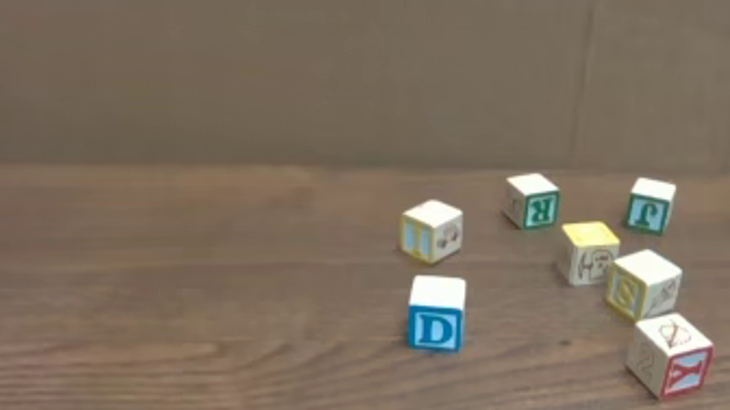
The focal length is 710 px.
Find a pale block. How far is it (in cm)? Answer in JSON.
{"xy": [670, 348], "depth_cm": 35.7}
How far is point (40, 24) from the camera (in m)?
0.545
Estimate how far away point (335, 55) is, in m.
0.571
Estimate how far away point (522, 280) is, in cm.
46.4
